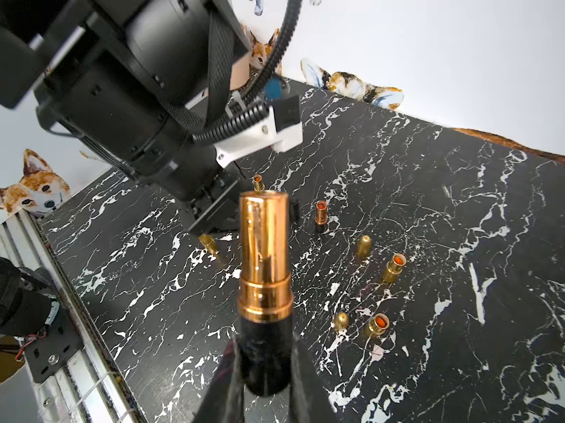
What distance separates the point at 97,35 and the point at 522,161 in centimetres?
61.8

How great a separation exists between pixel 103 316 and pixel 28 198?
1.319ft

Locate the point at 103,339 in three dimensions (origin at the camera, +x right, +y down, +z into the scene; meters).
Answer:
(-0.280, 0.186, 0.354)

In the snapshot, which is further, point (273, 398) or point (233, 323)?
point (233, 323)

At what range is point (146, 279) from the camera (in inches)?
15.82

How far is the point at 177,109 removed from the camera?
0.146m

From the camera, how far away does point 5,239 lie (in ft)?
1.594

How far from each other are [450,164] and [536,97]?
0.159 metres

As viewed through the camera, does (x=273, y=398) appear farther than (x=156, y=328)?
No

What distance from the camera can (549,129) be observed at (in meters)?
0.448

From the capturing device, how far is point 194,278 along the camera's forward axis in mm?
395

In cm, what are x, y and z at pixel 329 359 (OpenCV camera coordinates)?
(6.1, 18.1, 31.6)

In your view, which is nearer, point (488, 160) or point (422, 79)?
point (488, 160)

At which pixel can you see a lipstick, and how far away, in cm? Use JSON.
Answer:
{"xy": [263, 249], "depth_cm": 7.0}

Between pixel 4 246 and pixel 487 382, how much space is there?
2.839 feet

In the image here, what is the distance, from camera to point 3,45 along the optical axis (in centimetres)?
9.3

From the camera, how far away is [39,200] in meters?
0.554

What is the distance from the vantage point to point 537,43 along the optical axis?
0.399 metres
